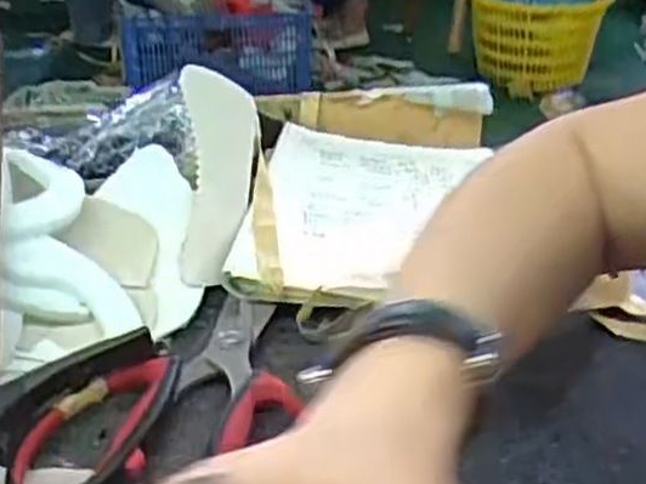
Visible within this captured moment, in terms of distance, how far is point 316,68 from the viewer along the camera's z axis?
2.865 meters

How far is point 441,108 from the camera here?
2.022 ft

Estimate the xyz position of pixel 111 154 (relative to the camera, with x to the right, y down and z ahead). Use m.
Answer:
(-0.125, -0.052, 0.522)

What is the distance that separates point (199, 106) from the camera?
0.504 metres

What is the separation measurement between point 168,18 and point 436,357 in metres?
2.034

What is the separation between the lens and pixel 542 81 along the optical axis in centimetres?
261.6

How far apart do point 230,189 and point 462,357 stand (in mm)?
261

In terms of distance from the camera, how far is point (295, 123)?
0.597 m

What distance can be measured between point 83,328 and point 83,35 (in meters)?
2.209

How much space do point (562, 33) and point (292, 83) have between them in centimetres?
84.7

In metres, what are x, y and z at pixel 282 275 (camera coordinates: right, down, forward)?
(-0.020, 0.017, 0.433)

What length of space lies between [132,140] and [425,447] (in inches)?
14.31

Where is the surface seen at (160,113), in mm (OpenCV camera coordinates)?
(-98, -78, 533)

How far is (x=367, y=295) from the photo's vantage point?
0.431m

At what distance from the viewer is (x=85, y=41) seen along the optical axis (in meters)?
2.466

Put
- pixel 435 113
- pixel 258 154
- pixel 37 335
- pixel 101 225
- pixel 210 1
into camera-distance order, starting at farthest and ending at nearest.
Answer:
pixel 210 1 > pixel 435 113 > pixel 258 154 > pixel 101 225 > pixel 37 335

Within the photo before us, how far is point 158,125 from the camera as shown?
535mm

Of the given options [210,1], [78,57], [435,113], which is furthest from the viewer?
[78,57]

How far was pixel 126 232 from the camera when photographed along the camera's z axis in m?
0.455

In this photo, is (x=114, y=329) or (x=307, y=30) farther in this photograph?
(x=307, y=30)

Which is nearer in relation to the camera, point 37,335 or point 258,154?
point 37,335

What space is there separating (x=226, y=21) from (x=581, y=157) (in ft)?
6.261
